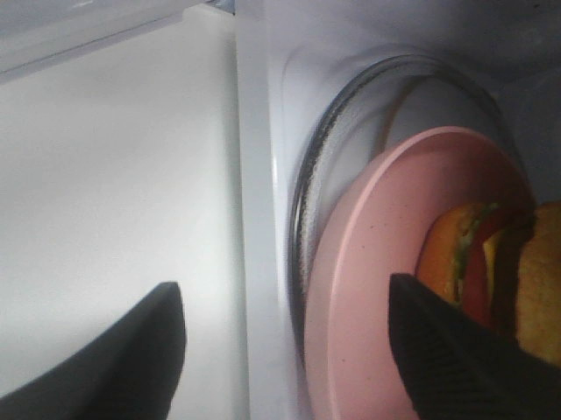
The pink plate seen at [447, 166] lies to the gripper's right.
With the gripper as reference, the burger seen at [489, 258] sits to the right.
